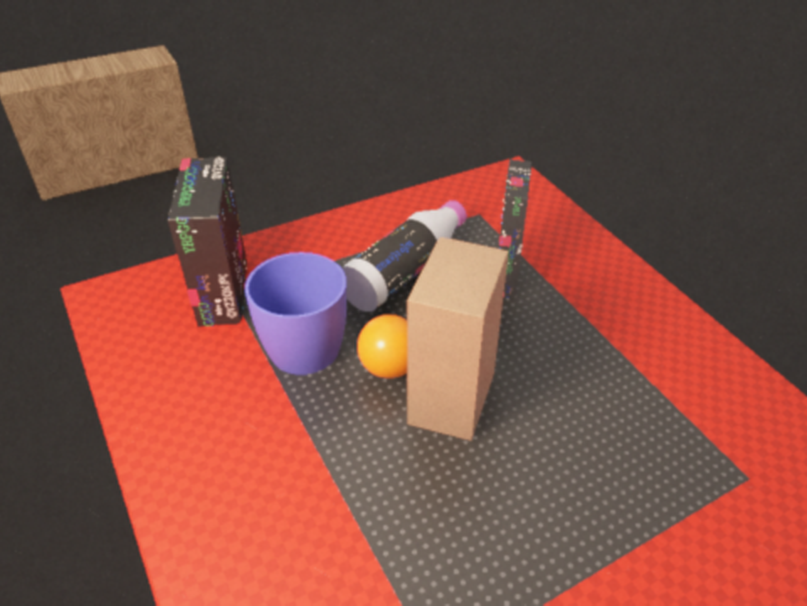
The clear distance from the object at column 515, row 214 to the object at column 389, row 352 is 121 millimeters.
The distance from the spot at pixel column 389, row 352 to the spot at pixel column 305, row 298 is 122 millimeters.
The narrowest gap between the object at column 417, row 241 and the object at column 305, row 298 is 33 millimeters.
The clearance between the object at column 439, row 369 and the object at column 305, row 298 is 81 millimeters.
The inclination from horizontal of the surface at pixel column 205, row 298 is 90°.
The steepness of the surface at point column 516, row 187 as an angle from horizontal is 0°.
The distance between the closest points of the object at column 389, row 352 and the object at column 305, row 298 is 17 millimeters.
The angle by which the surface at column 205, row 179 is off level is 0°.
